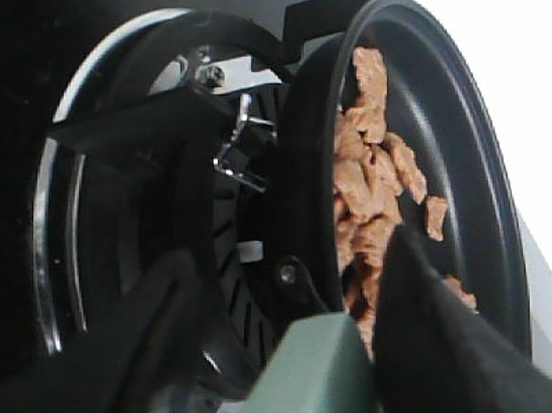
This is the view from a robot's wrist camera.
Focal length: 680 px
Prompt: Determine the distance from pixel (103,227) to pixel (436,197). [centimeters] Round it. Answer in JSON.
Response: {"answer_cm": 15}

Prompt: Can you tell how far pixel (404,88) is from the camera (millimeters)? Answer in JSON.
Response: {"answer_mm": 262}

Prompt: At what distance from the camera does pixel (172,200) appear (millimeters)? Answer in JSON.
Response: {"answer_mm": 207}

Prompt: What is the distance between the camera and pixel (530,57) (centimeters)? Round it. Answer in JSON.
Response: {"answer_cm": 51}

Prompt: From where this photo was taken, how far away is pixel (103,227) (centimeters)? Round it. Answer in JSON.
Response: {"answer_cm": 19}

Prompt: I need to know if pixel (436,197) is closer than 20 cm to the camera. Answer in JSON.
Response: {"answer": false}

